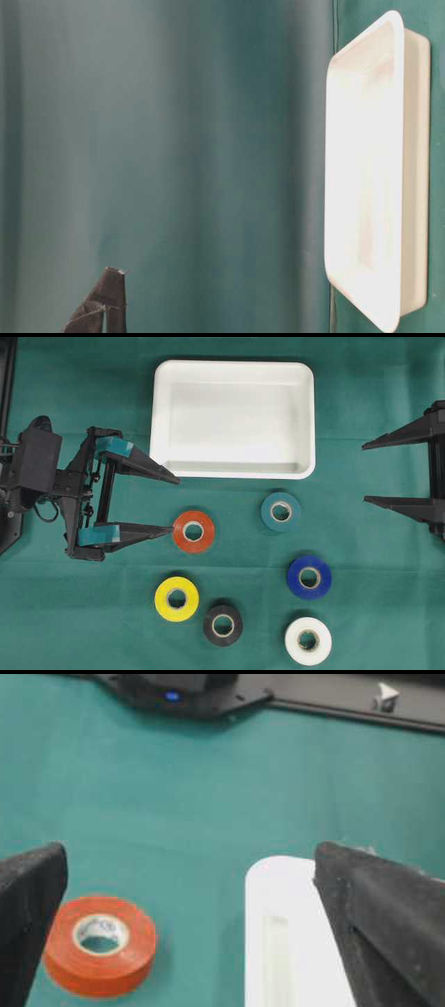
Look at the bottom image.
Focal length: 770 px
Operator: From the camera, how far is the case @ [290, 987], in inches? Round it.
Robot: 20 in.
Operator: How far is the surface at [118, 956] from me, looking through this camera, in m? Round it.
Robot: 0.47 m.
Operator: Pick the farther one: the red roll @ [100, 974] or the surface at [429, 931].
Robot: The red roll @ [100, 974].
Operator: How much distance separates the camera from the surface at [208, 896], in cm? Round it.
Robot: 55 cm.
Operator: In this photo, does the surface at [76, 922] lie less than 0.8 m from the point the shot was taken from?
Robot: Yep.
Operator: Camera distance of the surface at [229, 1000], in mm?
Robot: 484 mm.
